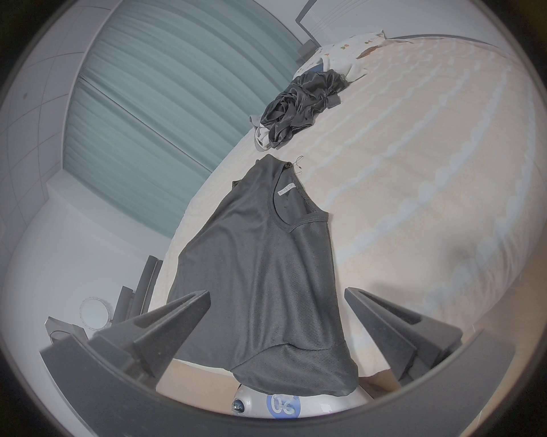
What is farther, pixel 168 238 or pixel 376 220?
pixel 168 238

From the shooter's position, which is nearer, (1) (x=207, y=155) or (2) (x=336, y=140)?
(2) (x=336, y=140)

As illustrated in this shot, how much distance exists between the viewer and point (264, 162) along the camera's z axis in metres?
0.370

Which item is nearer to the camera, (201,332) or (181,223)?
(201,332)

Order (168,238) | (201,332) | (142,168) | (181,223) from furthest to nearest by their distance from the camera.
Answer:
(168,238) → (142,168) → (181,223) → (201,332)

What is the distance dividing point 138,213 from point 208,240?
248.2 centimetres

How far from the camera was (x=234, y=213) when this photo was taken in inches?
14.80

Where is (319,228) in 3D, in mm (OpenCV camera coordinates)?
(55, 12, 170)

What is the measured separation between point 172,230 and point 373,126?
2.858m

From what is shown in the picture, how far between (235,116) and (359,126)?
1.536m

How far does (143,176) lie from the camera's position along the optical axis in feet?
5.039

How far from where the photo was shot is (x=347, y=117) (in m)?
0.250

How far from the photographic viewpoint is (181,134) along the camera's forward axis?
4.422 ft

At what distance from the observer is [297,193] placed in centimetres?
23.3

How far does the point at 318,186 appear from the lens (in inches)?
8.54

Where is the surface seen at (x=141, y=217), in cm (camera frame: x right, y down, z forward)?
(-218.8, -1.0, 194.9)

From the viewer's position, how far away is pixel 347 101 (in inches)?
11.09

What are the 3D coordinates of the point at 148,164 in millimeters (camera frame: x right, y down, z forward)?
(-1598, -684, 1464)

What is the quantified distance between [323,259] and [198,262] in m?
0.386

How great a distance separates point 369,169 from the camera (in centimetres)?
16.3

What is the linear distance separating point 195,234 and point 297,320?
0.621 m

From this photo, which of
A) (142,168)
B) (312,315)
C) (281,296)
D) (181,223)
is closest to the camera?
(312,315)

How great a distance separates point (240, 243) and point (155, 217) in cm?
252.8
